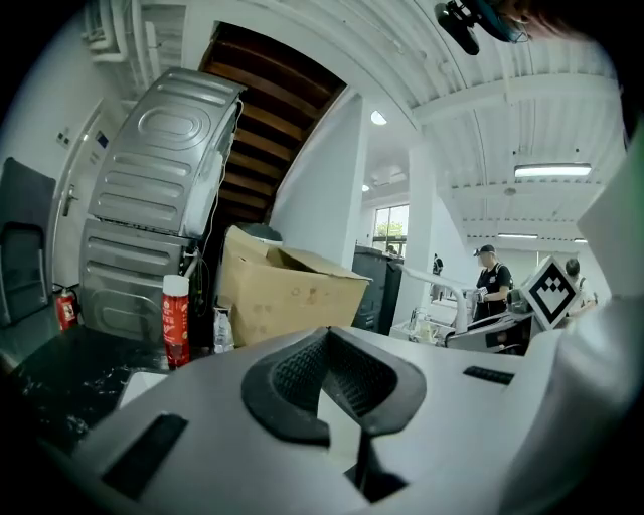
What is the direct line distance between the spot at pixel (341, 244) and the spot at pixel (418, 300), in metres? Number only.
0.94

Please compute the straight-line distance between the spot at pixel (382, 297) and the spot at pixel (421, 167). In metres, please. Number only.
1.44

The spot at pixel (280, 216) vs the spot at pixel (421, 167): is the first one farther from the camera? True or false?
true

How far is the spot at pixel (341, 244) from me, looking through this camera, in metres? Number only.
0.92

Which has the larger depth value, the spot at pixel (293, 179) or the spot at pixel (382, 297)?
spot at pixel (293, 179)

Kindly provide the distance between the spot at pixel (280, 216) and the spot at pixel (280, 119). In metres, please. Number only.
1.15

